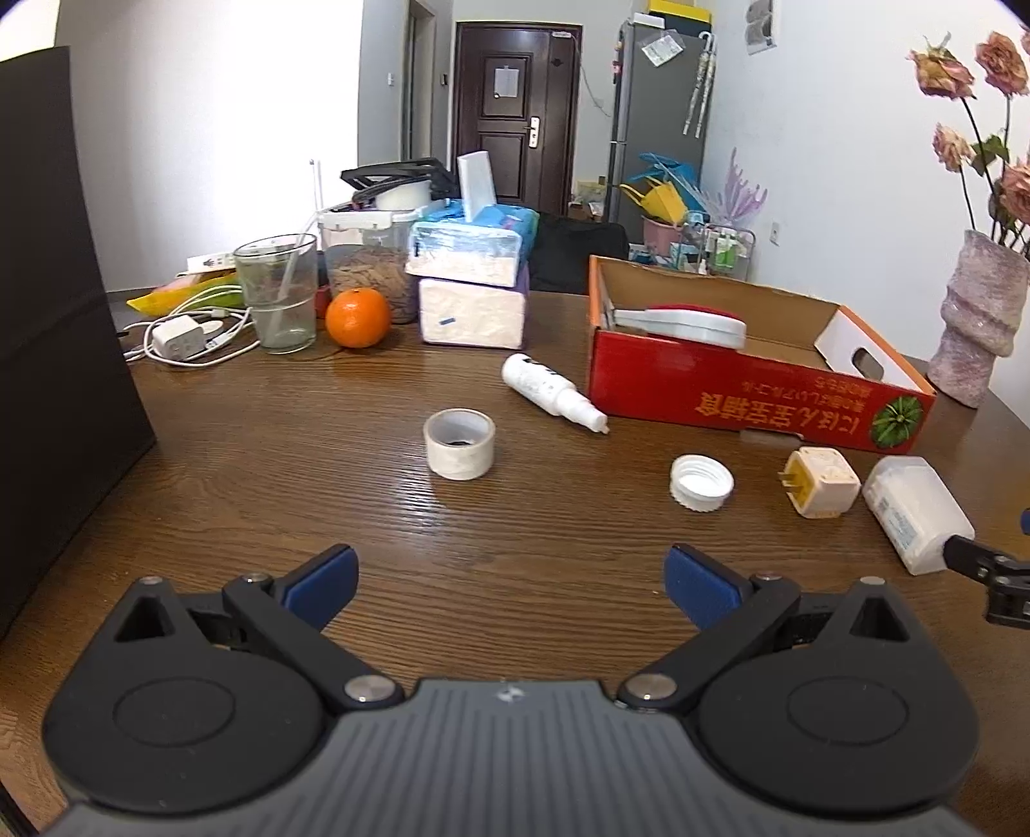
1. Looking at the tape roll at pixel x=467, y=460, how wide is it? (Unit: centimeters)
~4.3 centimeters
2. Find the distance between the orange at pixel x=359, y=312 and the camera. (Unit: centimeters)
~43.2 centimeters
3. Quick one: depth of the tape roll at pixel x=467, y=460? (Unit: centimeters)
~30.0 centimeters
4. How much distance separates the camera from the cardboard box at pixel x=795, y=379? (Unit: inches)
~13.0 inches
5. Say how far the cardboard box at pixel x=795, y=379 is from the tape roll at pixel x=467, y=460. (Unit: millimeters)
~258 millimeters
